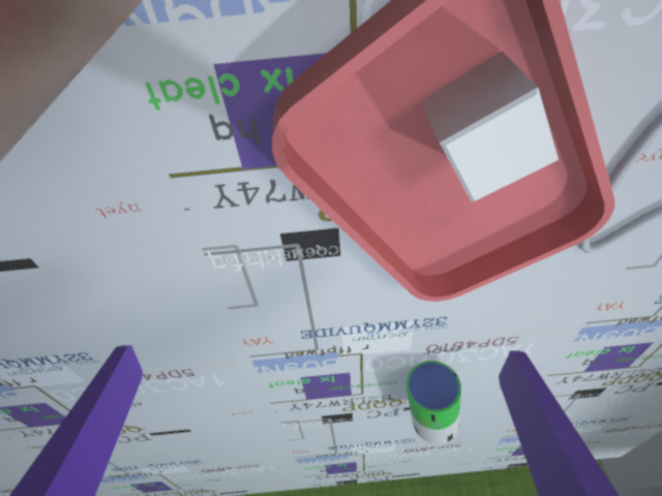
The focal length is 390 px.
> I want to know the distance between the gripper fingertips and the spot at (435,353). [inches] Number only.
6.6
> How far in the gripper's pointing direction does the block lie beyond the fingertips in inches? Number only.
1.4
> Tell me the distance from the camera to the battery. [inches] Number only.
9.3
